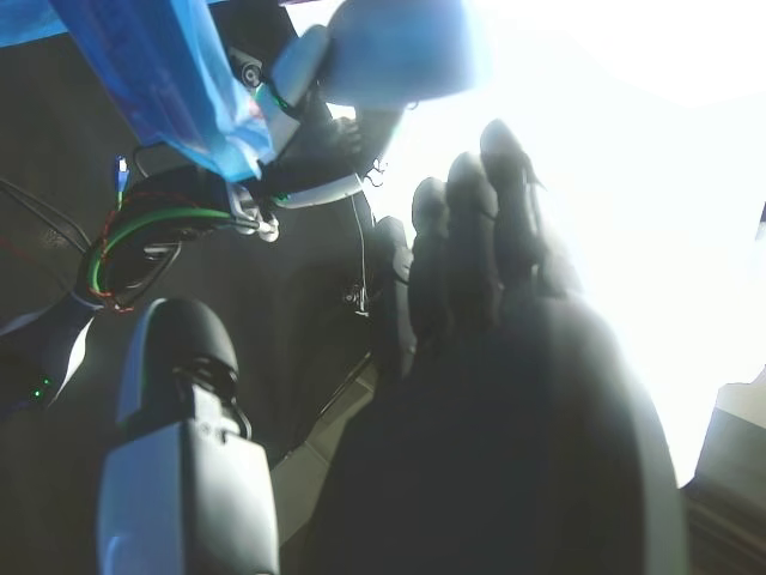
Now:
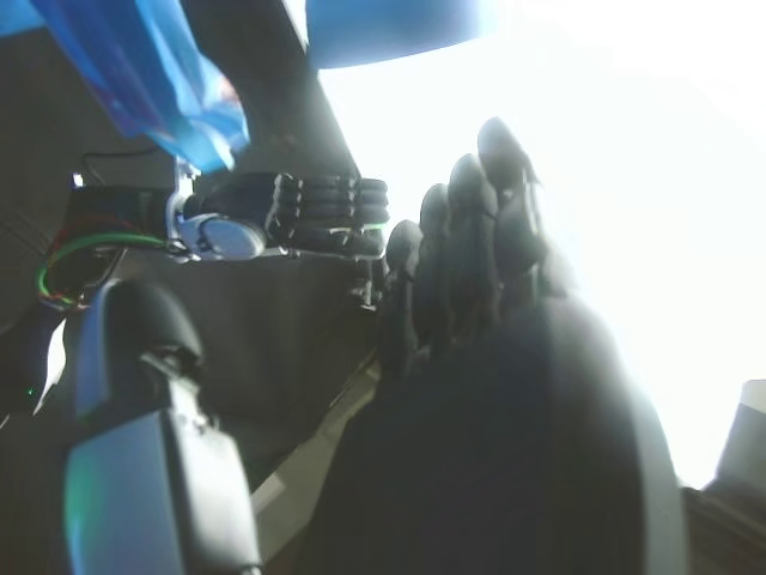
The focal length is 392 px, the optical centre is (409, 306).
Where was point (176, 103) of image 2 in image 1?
[215, 121]
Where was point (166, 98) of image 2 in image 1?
[205, 116]
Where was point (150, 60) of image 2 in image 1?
[193, 83]
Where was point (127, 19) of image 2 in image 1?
[175, 47]
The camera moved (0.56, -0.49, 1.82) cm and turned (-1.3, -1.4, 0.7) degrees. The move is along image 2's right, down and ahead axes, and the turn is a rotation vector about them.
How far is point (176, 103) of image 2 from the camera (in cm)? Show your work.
In image 1: (215, 121)
Lens distortion: small
With the camera's turn undone = (215, 121) rotated by (1.3, 1.4, -0.7) degrees = (222, 115)
Disparity in x = 222 − 176 = 46 px
Pixels from centre = 222 − 409 = -187 px
Depth = (focal length × move right − pixels from centre × move ahead) / disparity = (392 × 0.56 − (-187) × 1.82) / 46 = (219.52 − (-340.34)) / 46 = 559.86 / 46 = 12.2 cm
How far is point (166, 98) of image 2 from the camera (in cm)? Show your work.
In image 1: (205, 116)
Lens distortion: small
With the camera's turn undone = (205, 116) rotated by (1.3, 1.4, -0.7) degrees = (212, 110)
Disparity in x = 212 − 166 = 46 px
Pixels from centre = 212 − 409 = -197 px
Depth = (focal length × move right − pixels from centre × move ahead) / disparity = (392 × 0.56 − (-197) × 1.82) / 46 = (219.52 − (-358.54)) / 46 = 578.06 / 46 = 12.6 cm
